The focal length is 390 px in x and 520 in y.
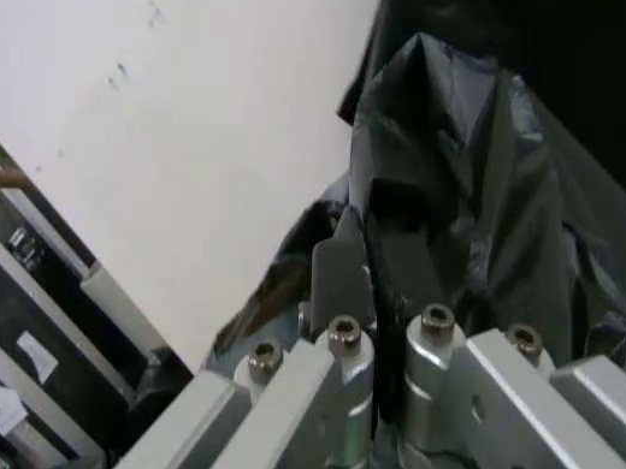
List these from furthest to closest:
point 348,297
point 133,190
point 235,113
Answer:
point 133,190 → point 235,113 → point 348,297

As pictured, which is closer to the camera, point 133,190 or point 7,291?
point 133,190

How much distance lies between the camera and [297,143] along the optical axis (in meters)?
0.55

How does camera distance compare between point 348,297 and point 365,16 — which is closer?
point 348,297

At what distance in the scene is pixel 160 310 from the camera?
0.83m

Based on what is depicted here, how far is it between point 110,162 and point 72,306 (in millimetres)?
640

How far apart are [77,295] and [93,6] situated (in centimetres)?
83.8

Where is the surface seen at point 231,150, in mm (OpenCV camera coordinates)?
(-122, -95, 592)

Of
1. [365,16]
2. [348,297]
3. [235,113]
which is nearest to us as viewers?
[348,297]

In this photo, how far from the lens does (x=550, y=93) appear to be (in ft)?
1.31

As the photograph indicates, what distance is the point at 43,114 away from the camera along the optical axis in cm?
66.7

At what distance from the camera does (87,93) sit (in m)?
0.62

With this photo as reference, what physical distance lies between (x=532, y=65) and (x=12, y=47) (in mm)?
742

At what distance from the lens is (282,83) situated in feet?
1.71

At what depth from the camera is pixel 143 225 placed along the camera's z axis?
724 mm

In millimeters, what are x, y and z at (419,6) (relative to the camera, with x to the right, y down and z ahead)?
(113, -181, 405)

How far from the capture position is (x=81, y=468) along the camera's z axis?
0.97 meters

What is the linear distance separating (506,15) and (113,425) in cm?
123.8

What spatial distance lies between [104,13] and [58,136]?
0.23m

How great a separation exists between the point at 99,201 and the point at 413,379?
30.08 inches

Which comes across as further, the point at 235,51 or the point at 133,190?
the point at 133,190

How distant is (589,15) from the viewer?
35.4cm

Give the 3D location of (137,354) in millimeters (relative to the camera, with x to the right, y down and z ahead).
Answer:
(-566, 290, 1281)
